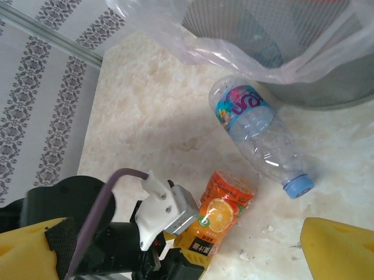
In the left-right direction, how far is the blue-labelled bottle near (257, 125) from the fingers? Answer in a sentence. With respect to the gripper tips, the lateral displacement of the blue-labelled bottle near (257, 125) is 90 millimetres right.
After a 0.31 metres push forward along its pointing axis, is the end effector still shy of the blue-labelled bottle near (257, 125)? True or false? False.
